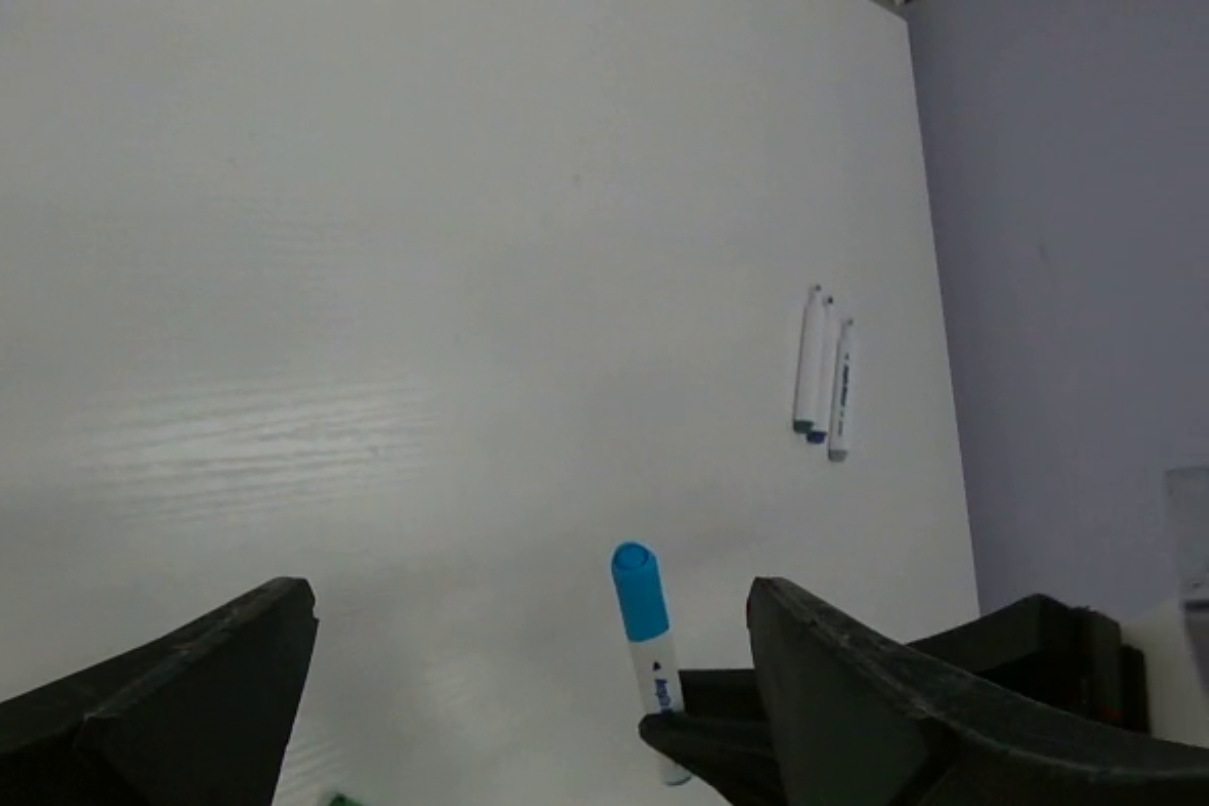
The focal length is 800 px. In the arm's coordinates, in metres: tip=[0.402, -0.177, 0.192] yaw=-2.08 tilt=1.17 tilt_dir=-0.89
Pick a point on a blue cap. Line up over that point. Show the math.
Blue cap: pixel (633, 567)
Going straight down, the gripper lands at: (214, 602)
Error right in the image: about 0.064 m
Error up in the image: about 0.008 m
Image right, in the arm's axes = (cos(yaw), sin(yaw)) = (cos(-2.08), sin(-2.08)) = (-0.487, -0.873)
Image up, in the arm's axes = (-sin(yaw), cos(yaw)) = (0.873, -0.487)
Move = error right * image right + error up * image up = 0.064 * (-0.487, -0.873) + 0.008 * (0.873, -0.487) = (-0.024, -0.060) m
New position = tip + move = (0.402, -0.177) + (-0.024, -0.060) = (0.378, -0.237) m
Distance to move = sqrt((-0.024)^2 + (-0.060)^2) = 0.065 m
Lined up to begin with (within 0.02 m)? 0.065 >= 0.02, so no
